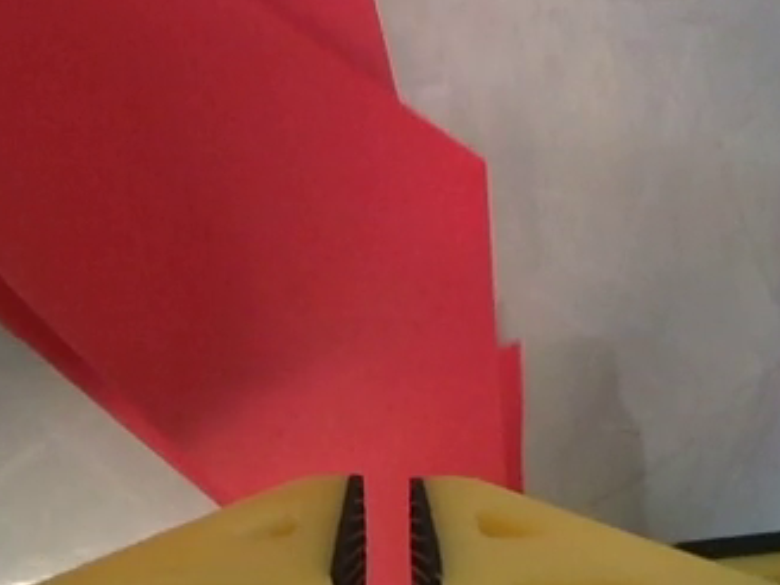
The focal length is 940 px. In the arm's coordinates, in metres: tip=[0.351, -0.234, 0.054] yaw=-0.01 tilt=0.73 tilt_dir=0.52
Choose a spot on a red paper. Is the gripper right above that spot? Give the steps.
Red paper: at (253, 243)
Going straight down, the gripper lands at: (223, 422)
Error right in the picture ≈ 0.005 m
Error up in the picture ≈ 0.022 m
Picture right, in the arm's axes = (cos(yaw), sin(yaw)) = (cos(-0.01), sin(-0.01)) = (1.000, -0.010)
Picture up, in the arm's axes = (-sin(yaw), cos(yaw)) = (0.010, 1.000)
Move = error right × picture right + error up × picture up = 0.005 × (1.000, -0.010) + 0.022 × (0.010, 1.000) = (0.005, 0.022) m
New position = tip + move = (0.351, -0.234) + (0.005, 0.022) = (0.356, -0.212) m
Distance to move = √(0.005² + 0.022²) = 0.023 m
Lined up (within 0.02 m)? 0.023 ≥ 0.02, so no
